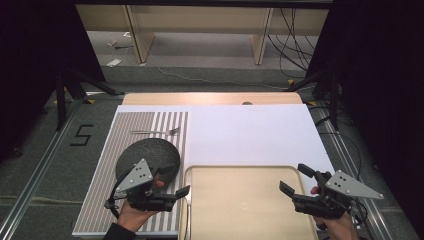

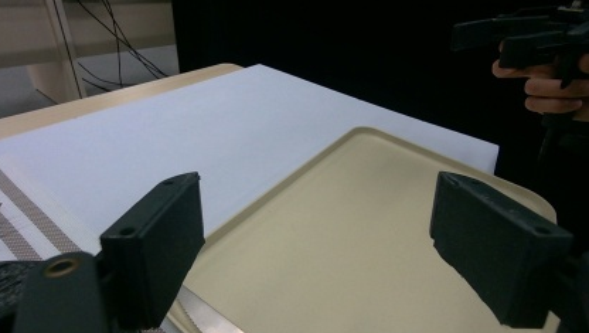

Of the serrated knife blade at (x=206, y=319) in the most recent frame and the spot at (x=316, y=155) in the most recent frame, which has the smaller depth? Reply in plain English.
Closer: the serrated knife blade at (x=206, y=319) in the most recent frame
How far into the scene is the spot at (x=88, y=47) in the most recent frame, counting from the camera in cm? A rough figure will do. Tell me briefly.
178 centimetres or so.
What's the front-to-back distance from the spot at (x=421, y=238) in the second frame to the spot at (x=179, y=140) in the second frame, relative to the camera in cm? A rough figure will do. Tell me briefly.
by 10 centimetres
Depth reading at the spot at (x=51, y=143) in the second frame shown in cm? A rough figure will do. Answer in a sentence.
Its depth is about 37 centimetres.
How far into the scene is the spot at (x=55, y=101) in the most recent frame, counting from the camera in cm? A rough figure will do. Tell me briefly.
Roughly 171 centimetres.
